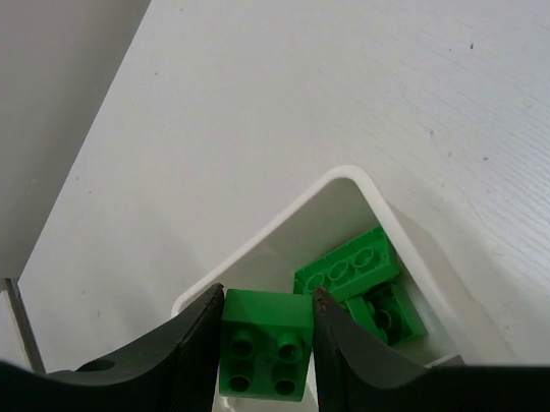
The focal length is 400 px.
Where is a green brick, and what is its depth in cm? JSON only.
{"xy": [268, 326], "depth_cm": 13.0}
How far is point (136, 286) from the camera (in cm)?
41.7
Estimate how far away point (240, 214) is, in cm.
33.6
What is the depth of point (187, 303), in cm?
22.9
